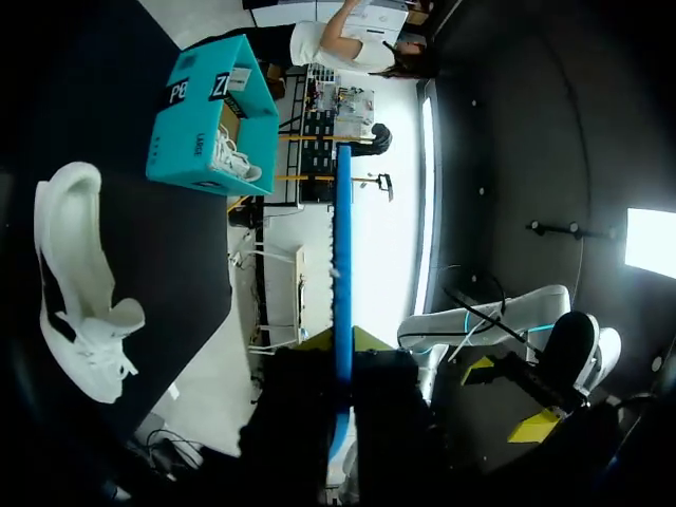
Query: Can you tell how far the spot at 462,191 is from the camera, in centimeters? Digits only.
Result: 299.6
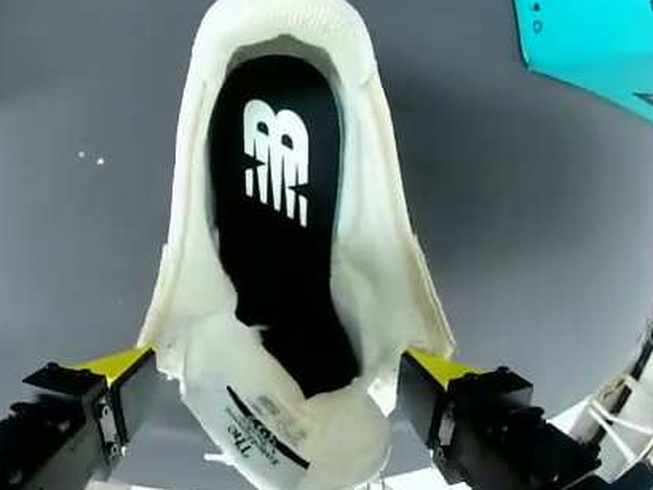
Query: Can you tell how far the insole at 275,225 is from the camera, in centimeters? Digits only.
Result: 16.0
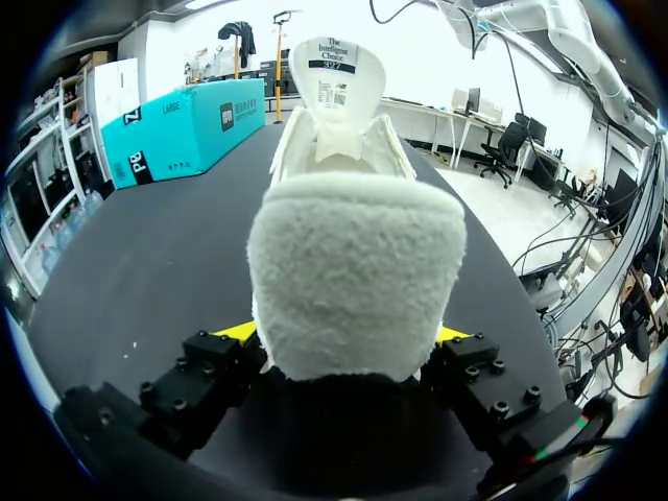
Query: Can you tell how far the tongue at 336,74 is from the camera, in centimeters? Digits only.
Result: 11.1
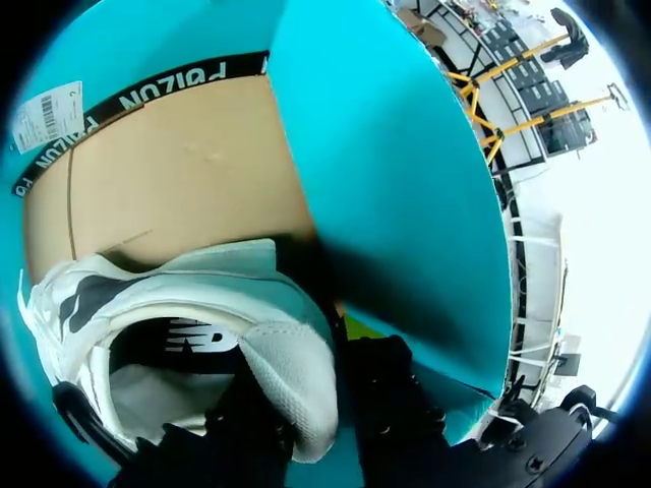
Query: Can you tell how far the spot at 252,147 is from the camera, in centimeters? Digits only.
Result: 16.9
